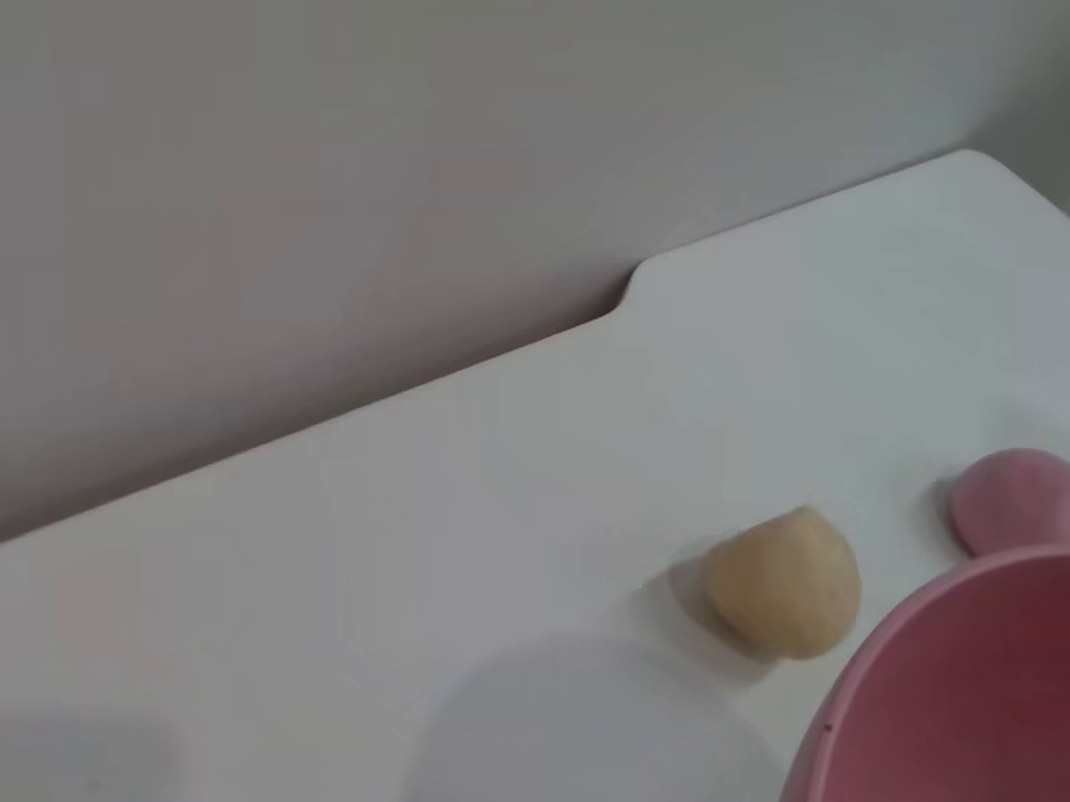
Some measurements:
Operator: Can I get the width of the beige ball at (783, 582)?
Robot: About 5.5 centimetres
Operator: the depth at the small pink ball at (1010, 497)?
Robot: About 45.6 centimetres
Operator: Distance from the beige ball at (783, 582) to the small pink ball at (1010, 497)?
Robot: About 15.5 centimetres
